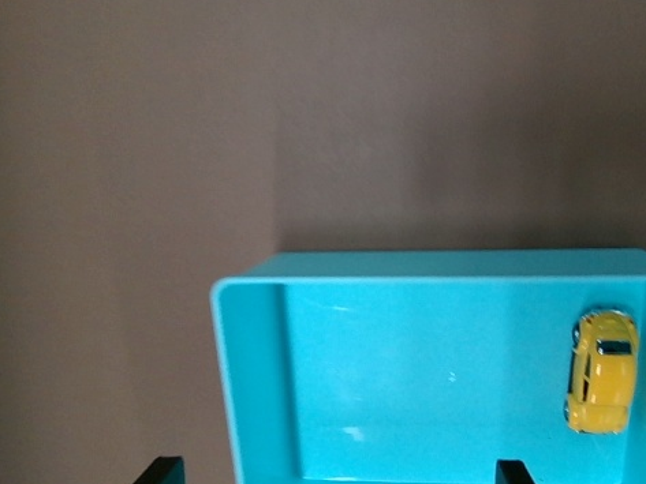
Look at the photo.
From one end to the other, the car is roughly 3.9 inches.
